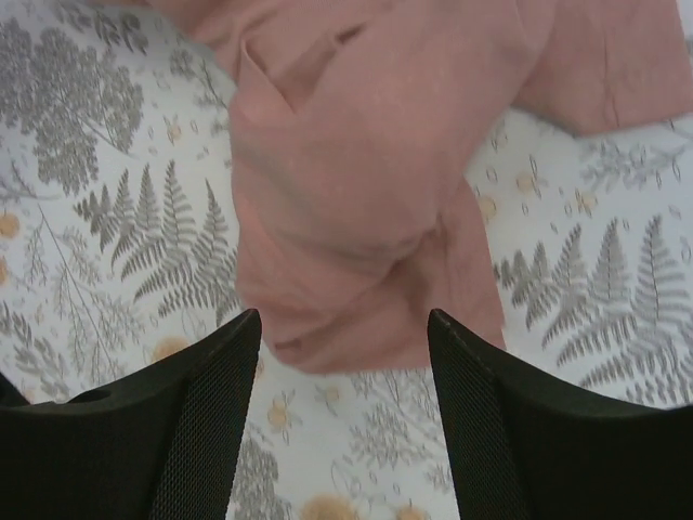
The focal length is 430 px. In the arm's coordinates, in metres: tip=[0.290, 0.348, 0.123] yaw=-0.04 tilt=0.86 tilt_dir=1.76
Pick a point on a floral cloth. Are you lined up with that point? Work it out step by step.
Floral cloth: pixel (119, 228)
Where the gripper would land if lowered straight down: (389, 291)
Gap right in the image ~ -0.191 m
Gap up in the image ~ 0.038 m
Image right, in the arm's axes = (cos(yaw), sin(yaw)) = (cos(-0.04), sin(-0.04)) = (0.999, -0.040)
Image up, in the arm's axes = (-sin(yaw), cos(yaw)) = (0.040, 0.999)
Move = gap right * image right + gap up * image up = -0.191 * (0.999, -0.040) + 0.038 * (0.040, 0.999) = (-0.189, 0.046) m
New position = tip + move = (0.290, 0.348) + (-0.189, 0.046) = (0.101, 0.394) m
Distance to move = sqrt((-0.189)**2 + 0.046**2) = 0.195 m
Lined up (within 0.02 m)? 0.195 >= 0.02, so no
